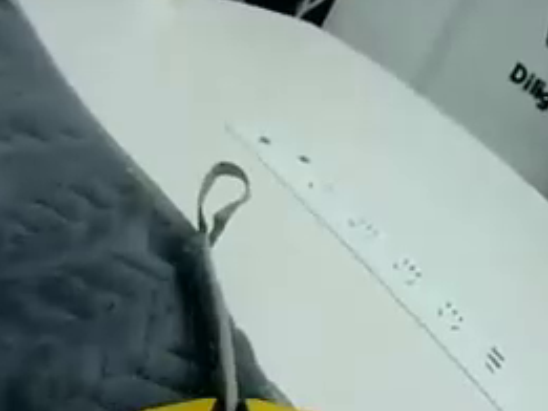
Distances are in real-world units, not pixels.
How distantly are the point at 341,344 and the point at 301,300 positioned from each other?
3.0 centimetres

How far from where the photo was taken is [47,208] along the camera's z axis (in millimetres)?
175

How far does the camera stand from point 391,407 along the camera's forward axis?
0.620ft

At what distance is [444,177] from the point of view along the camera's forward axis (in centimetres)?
49.4

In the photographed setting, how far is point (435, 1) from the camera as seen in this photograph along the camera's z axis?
7.359 feet

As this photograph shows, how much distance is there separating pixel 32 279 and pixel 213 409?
0.290 feet

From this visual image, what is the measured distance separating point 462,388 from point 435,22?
2.497 m

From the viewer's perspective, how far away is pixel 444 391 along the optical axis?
0.213 meters

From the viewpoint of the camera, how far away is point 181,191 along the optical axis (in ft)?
0.810

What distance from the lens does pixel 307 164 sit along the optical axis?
0.349 m

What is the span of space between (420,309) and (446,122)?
0.593 metres

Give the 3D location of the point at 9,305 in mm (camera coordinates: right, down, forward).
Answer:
(-91, 36, 133)

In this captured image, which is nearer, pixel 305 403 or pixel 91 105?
pixel 305 403

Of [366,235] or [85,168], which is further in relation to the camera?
[366,235]

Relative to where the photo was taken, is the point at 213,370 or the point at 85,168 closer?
the point at 213,370

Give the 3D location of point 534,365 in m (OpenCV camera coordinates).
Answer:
(0.195, 0.116, 0.272)

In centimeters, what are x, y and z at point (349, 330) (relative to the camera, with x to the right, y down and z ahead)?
(4.0, 6.4, 22.0)

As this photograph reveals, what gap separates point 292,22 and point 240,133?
0.654 m

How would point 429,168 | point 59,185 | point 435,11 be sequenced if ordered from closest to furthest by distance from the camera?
point 59,185, point 429,168, point 435,11

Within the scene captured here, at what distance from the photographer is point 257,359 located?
178mm

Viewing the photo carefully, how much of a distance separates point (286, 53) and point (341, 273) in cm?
44.9

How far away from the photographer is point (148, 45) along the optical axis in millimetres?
416

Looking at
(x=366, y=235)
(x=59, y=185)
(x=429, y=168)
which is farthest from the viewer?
(x=429, y=168)
